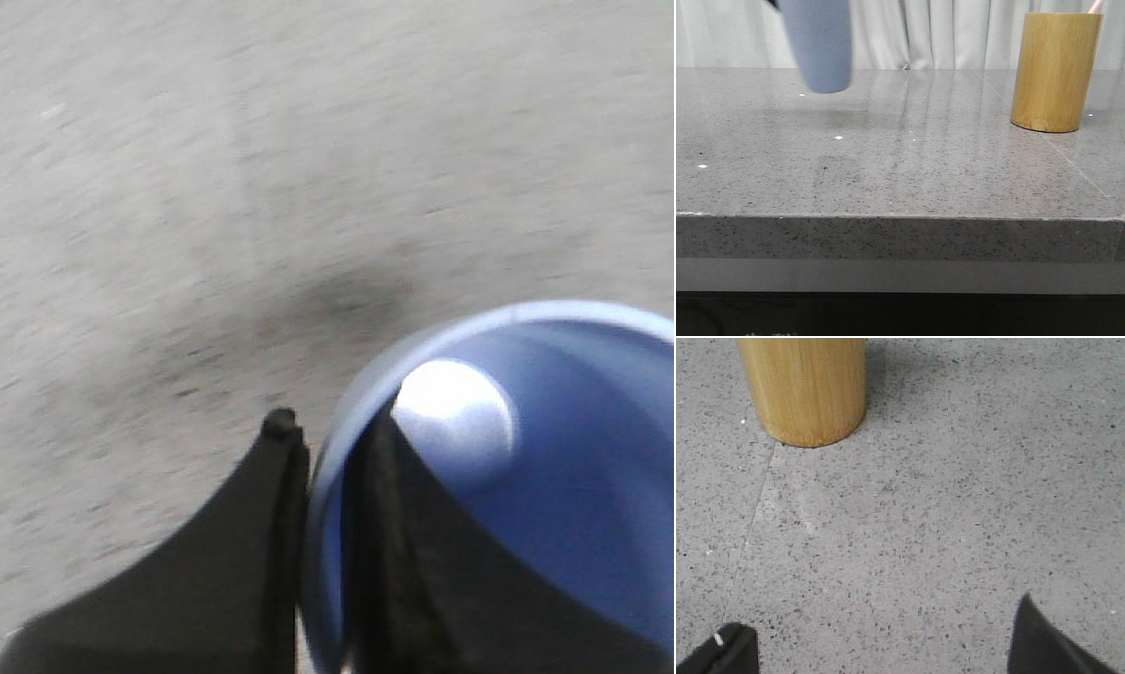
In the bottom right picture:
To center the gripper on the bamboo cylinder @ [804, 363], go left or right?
Left
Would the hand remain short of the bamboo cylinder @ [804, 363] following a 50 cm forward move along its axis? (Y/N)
N
